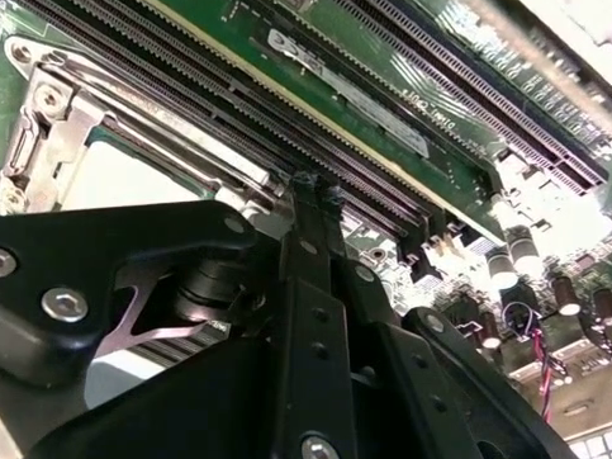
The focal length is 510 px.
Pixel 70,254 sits 3.1 inches from the camera.
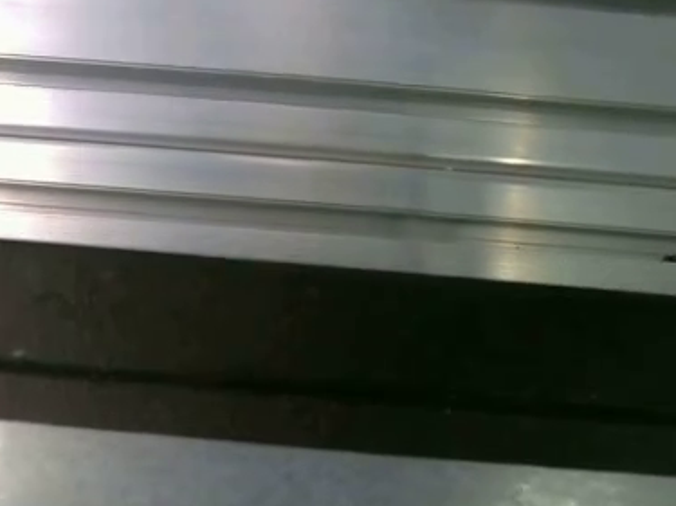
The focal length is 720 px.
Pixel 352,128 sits 9.3 inches from the camera.
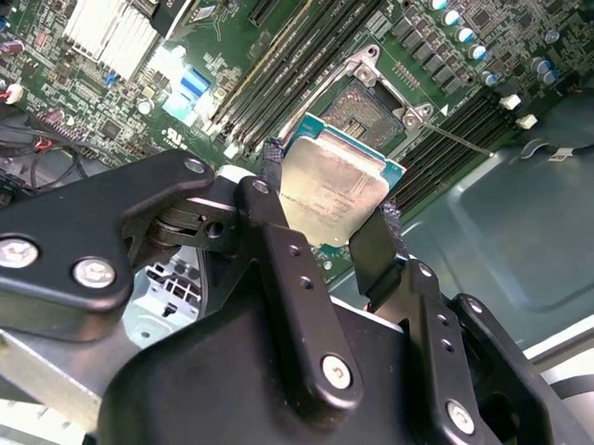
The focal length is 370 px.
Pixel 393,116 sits 10.0 inches from the camera.
